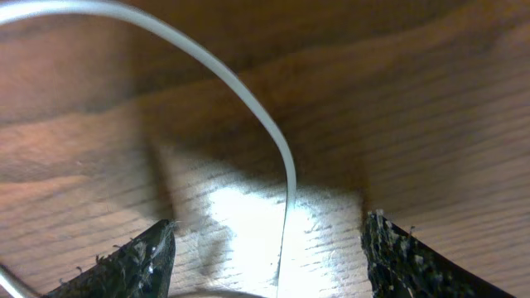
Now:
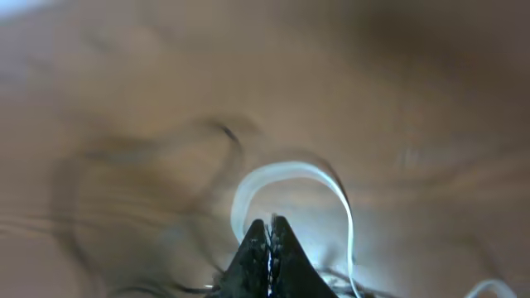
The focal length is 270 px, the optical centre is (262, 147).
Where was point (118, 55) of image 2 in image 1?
out of view
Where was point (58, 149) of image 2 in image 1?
out of view
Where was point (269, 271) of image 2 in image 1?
on the gripper
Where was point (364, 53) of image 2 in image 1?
out of view
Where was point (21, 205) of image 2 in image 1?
out of view
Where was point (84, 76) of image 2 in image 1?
out of view
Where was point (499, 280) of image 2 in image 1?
out of view
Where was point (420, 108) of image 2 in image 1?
out of view
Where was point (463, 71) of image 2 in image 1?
out of view
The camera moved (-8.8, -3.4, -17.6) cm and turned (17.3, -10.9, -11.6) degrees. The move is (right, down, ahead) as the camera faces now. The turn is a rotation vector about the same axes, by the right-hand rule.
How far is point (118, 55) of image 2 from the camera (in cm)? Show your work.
Match in image 1: out of view, so can't triangulate
Depth by eye ~ 32.4 cm
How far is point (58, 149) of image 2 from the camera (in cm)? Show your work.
Match in image 1: out of view, so can't triangulate
Depth by eye ~ 35.2 cm
